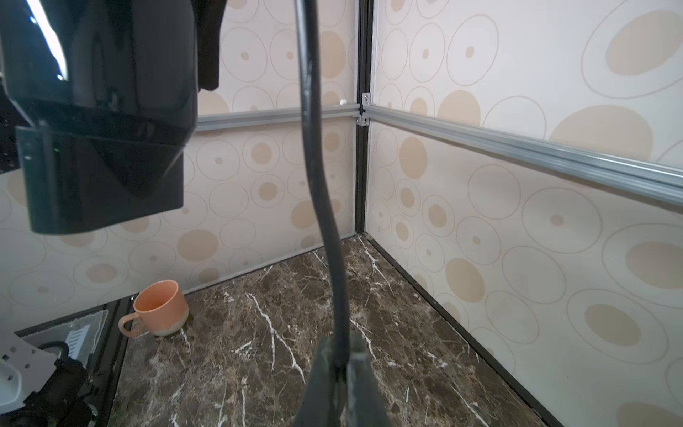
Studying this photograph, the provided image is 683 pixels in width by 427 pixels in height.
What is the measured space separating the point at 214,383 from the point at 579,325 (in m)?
0.679

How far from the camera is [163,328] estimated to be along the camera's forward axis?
21.96 inches

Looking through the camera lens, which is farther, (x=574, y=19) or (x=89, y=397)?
(x=89, y=397)

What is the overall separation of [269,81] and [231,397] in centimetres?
67.7

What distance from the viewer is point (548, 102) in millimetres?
361

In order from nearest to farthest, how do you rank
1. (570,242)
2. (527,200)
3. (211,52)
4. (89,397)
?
1. (211,52)
2. (570,242)
3. (527,200)
4. (89,397)

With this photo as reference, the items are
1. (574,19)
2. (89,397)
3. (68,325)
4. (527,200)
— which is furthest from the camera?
(68,325)

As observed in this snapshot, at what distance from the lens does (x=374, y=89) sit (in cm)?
71.9

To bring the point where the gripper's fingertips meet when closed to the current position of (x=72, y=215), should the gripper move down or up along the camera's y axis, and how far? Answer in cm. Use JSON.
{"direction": "up", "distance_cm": 4.9}

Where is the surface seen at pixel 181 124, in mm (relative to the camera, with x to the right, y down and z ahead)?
(-77, -40, 115)

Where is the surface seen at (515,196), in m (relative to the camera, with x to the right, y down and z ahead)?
(0.320, -0.027, 0.436)

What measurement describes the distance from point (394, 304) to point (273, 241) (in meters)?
0.439

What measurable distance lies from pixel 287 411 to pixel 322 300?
0.806 feet

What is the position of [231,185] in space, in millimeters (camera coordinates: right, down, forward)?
(-313, -71, 682)

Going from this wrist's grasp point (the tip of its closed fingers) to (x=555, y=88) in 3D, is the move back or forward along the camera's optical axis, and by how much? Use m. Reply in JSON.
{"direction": "forward", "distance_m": 0.253}

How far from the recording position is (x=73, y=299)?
2.015 ft

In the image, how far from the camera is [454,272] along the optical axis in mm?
604

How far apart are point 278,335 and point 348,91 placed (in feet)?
2.190

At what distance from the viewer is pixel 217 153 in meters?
0.633

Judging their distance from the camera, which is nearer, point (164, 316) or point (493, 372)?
point (493, 372)

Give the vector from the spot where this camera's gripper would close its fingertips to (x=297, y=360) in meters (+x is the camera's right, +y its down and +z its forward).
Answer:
(-0.096, 0.253, 0.429)

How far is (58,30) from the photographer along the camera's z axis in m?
0.082

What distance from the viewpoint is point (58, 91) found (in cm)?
8.6

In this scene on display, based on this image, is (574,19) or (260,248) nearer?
(574,19)

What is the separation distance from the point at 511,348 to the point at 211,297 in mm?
748

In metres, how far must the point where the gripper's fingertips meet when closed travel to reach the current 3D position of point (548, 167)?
0.418

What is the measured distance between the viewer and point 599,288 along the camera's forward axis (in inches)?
14.21
